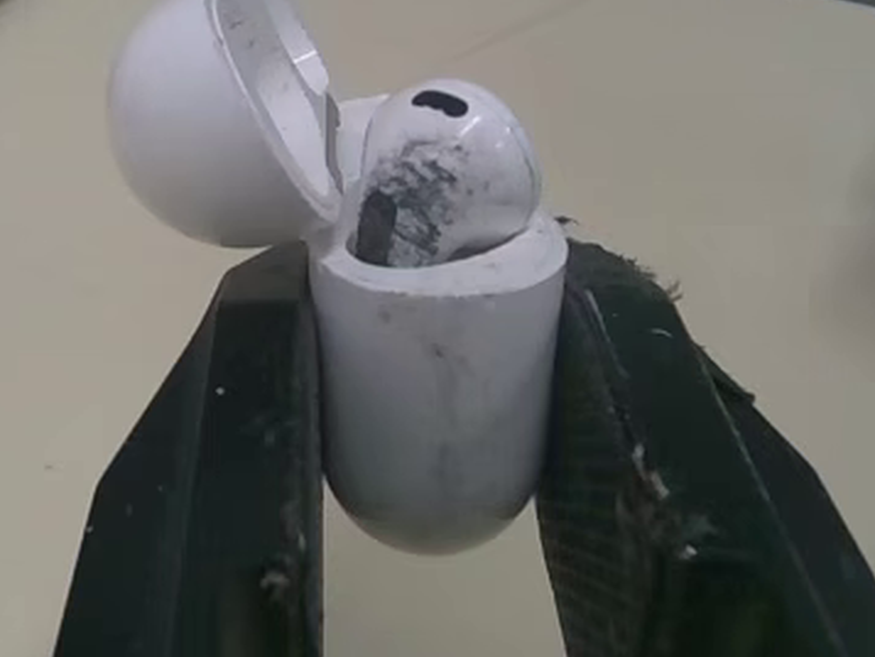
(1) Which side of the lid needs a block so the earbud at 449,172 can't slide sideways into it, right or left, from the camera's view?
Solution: right
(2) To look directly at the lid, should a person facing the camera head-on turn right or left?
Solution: right
